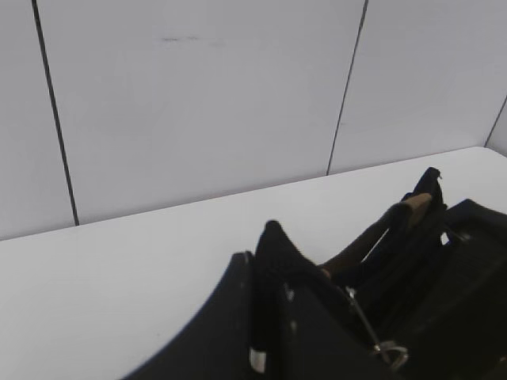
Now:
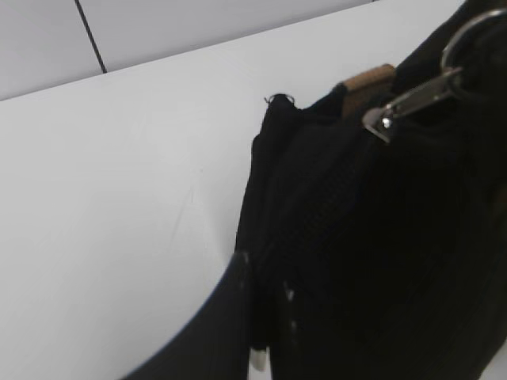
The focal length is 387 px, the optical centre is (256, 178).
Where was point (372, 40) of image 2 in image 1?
[322, 213]
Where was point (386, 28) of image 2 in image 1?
[333, 203]
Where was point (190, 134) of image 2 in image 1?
[151, 293]
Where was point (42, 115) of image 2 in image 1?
[6, 264]
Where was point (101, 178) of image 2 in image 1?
[53, 336]
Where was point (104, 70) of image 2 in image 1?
[77, 223]
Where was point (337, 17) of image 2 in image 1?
[293, 190]
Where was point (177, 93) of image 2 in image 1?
[144, 249]
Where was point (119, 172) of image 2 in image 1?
[73, 331]
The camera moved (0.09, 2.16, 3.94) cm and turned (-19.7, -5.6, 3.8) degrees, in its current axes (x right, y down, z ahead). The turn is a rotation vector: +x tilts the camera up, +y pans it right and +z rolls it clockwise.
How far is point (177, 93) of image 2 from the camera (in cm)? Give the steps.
Same point in image 1: (144, 249)
Lens distortion: small
Corrected for the turn = (144, 249) rotated by (19.7, 5.6, -3.8) degrees = (185, 120)
Disparity in y = 120 - 93 = 27 px
Pixels from centre = 120 - 178 = -58 px
Depth = (focal length * move down - pixels from centre * move ahead) / disparity = (387 * 2.16 - (-58) * 3.94) / 27 = (835.92 - (-228.52)) / 27 = 1064.44 / 27 = 39.4 cm
